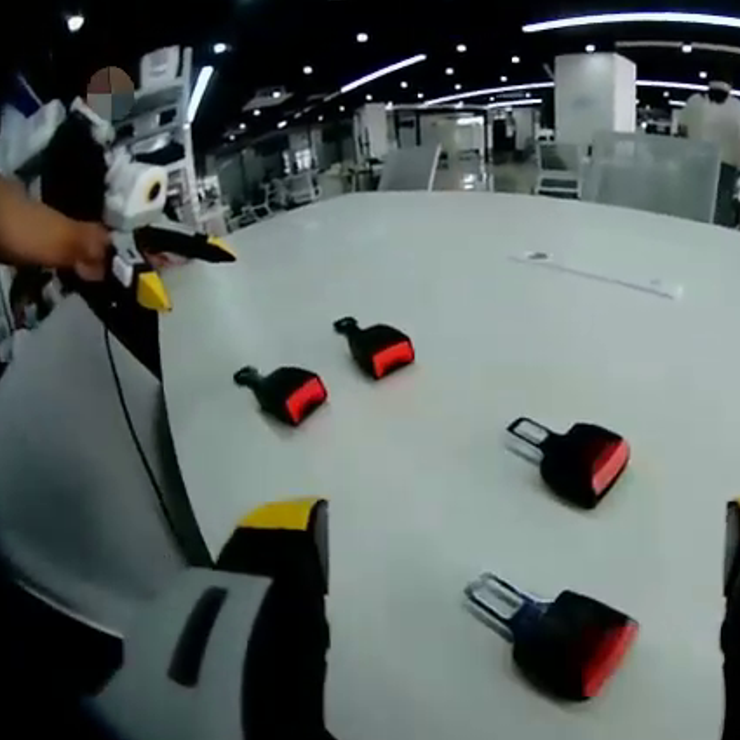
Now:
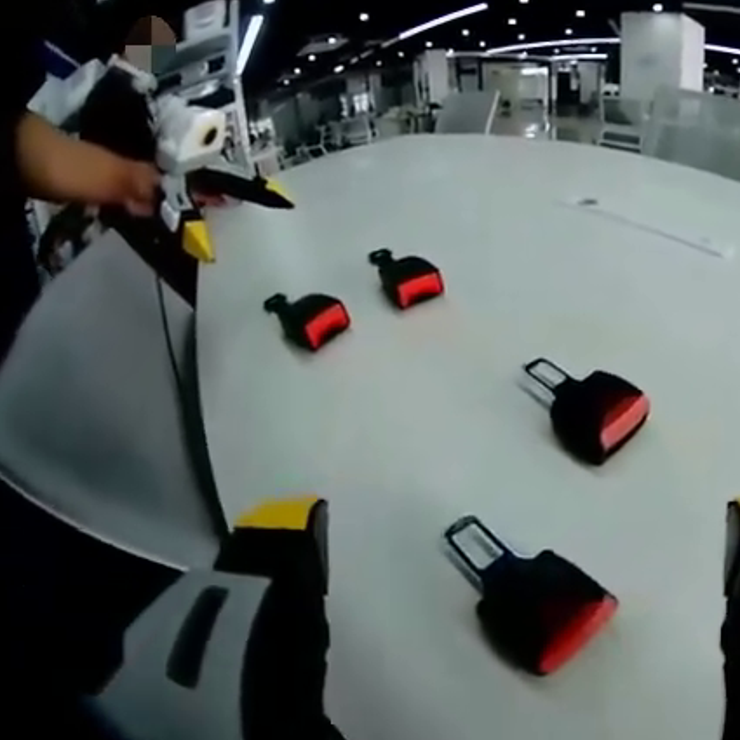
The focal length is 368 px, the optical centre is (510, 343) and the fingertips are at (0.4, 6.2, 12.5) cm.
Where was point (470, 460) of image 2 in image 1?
[472, 520]
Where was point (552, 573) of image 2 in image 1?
[574, 610]
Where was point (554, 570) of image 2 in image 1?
[575, 607]
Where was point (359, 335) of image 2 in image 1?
[336, 407]
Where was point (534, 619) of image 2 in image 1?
[565, 653]
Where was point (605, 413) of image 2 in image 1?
[592, 461]
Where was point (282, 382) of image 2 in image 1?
[266, 458]
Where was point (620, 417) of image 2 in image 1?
[606, 462]
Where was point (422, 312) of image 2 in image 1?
[396, 380]
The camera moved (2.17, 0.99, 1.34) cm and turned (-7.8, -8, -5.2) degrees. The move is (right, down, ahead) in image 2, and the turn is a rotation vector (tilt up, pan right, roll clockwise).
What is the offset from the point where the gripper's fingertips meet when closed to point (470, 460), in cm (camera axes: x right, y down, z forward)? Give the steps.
In image 1: (472, 520)
Lens distortion: too large to triangulate
Estimated depth ≈ 21.2 cm
Right of the camera ≈ -2.4 cm
Down from the camera ≈ 7.0 cm
From the fingertips = (right, down, depth) − fingertips = (-2.4, 7.0, 21.2) − (0.4, 6.2, 12.5) = (-2.8, 0.8, 8.7) cm
Would closing now pinch that exact spot? no
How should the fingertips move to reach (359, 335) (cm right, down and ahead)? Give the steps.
In image 1: (336, 407)
Lens distortion: too large to triangulate
Estimated depth ≈ 31.3 cm
Right of the camera ≈ -13.6 cm
Down from the camera ≈ -0.7 cm
From the fingertips = (right, down, depth) − fingertips = (-13.6, -0.7, 31.3) − (0.4, 6.2, 12.5) = (-14.0, -6.9, 18.8) cm
Would closing now pinch that exact spot? no
